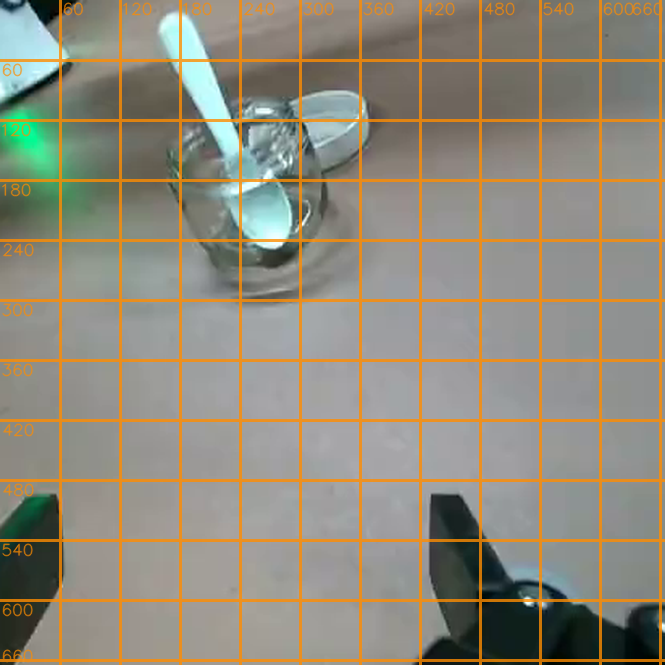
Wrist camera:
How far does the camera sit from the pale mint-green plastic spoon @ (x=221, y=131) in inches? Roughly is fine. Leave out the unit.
13

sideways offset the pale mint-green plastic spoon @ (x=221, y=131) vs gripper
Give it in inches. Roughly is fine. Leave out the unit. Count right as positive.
-1

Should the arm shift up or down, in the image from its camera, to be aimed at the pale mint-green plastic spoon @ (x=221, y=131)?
up

